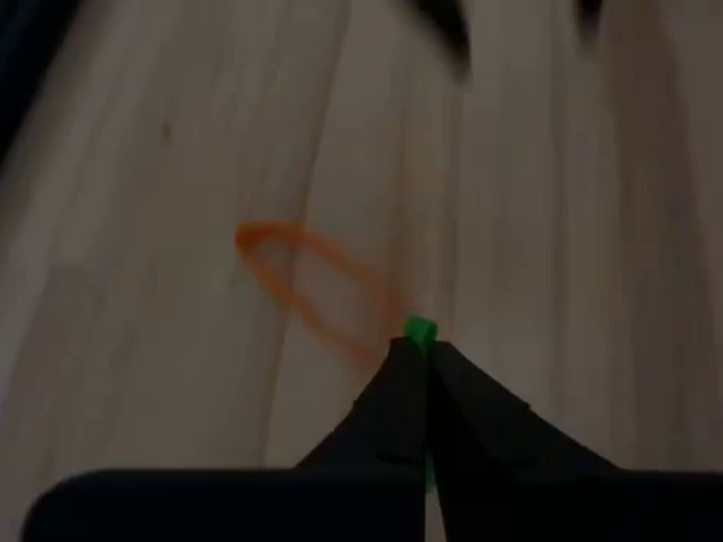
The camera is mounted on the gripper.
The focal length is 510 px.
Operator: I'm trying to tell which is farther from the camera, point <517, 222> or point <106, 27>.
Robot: Point <106, 27>
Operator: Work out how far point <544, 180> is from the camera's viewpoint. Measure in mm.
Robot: 188 mm
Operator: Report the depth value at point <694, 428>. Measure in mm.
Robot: 148 mm
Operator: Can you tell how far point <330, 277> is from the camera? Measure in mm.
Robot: 180 mm
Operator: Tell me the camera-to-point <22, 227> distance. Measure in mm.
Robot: 202 mm
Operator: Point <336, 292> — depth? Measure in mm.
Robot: 178 mm
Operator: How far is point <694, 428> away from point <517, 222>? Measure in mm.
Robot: 87 mm
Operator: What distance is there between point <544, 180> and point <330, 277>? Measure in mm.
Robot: 88 mm
